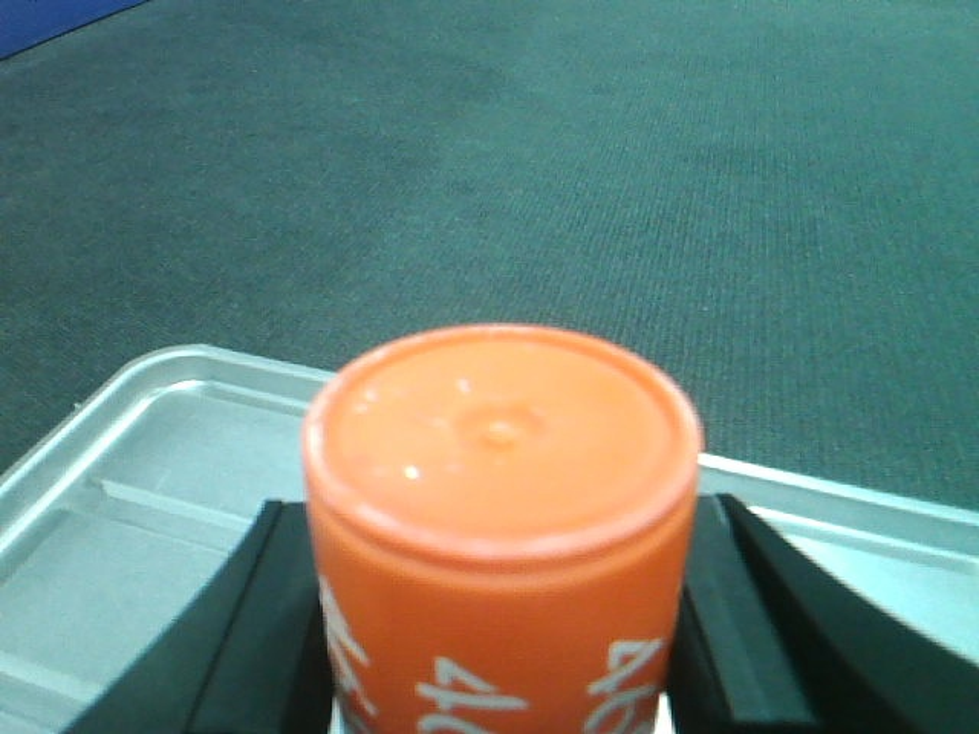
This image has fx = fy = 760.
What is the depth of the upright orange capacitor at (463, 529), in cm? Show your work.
Actual span ≈ 3.7 cm
Edges: (311, 529), (692, 529)
Span in the image = 692 - 311 = 381 px
Depth = focal length * actual span / span in the image = 760 * 3.7 / 381 = 7.4 cm
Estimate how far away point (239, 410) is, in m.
0.196
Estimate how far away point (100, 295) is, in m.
0.239
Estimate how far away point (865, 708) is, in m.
0.064
